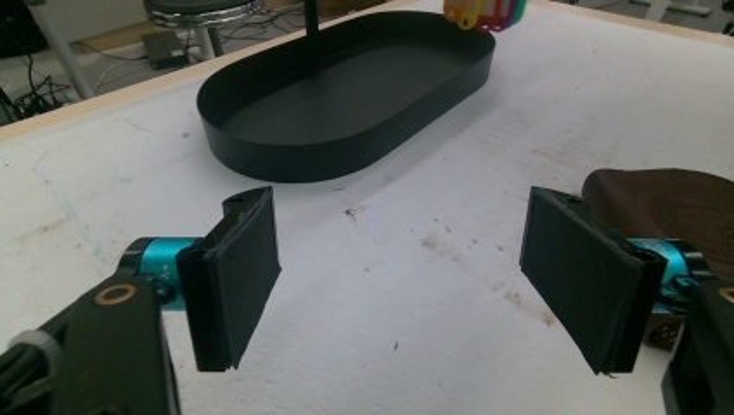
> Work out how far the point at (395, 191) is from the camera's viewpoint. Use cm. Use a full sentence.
From the viewpoint of this photo, the point at (395, 191) is 24.3 cm away.
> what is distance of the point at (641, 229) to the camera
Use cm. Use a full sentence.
Relative to the camera, the point at (641, 229) sits at a depth of 18.3 cm.
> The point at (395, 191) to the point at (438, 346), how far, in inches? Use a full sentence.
A straight line from the point at (395, 191) to the point at (438, 346) would be 4.2 in long.
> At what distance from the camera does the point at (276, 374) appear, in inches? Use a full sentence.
Measured from the camera, the point at (276, 374) is 6.2 in away.
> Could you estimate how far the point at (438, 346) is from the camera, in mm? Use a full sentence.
In this image, the depth of the point at (438, 346) is roughly 167 mm.
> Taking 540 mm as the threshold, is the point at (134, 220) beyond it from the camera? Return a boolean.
false
